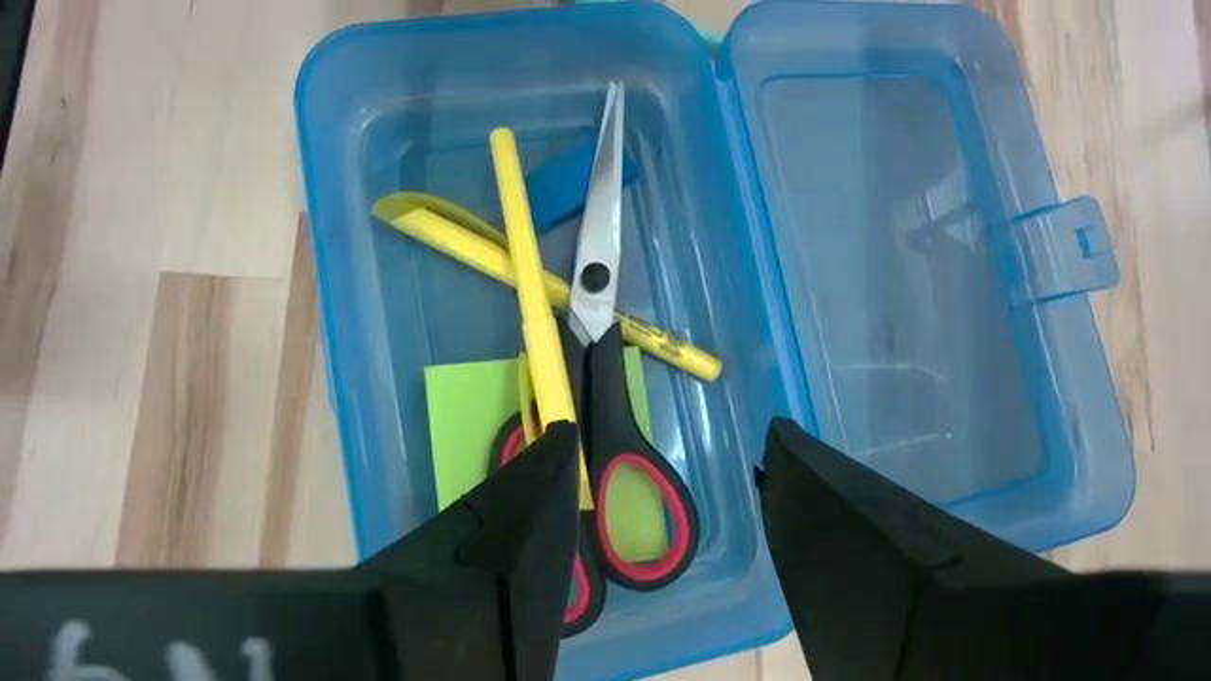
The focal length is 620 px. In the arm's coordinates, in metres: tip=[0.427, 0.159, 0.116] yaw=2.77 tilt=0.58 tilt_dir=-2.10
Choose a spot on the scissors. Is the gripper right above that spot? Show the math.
Scissors: at (602, 381)
Spot straight below the gripper: (614, 462)
Offset right in the image ≈ -0.004 m
Offset up in the image ≈ 0.027 m
Image right, in the arm's axes = (cos(yaw), sin(yaw)) = (cos(2.77), sin(2.77)) = (-0.932, 0.363)
Image up, in the arm's axes = (-sin(yaw), cos(yaw)) = (-0.363, -0.932)
Move = offset right * image right + offset up * image up = -0.004 * (-0.932, 0.363) + 0.027 * (-0.363, -0.932) = (-0.006, -0.027) m
Target = tip + move = (0.427, 0.159) + (-0.006, -0.027) = (0.421, 0.132) m
Distance to move = sqrt((-0.006)^2 + (-0.027)^2) = 0.028 m
Lined up (within 0.02 m)? 0.028 >= 0.02, so no
